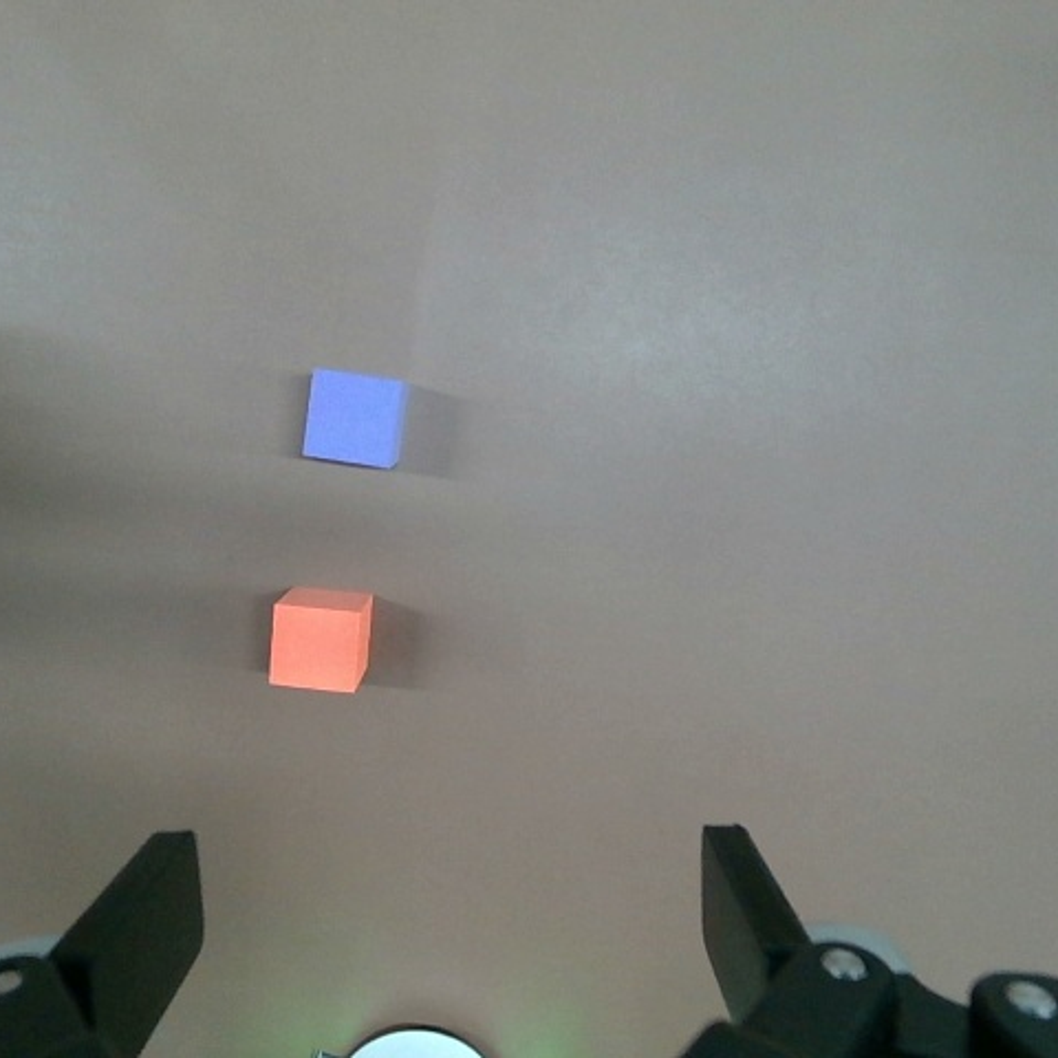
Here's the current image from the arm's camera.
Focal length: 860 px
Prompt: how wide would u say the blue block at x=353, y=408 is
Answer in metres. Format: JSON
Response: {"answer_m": 0.066}

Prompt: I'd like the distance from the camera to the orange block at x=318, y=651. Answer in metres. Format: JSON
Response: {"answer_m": 0.606}

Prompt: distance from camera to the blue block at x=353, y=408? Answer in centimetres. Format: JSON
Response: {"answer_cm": 57.9}

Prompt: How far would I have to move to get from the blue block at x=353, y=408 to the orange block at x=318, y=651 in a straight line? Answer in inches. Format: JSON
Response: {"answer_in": 6.8}

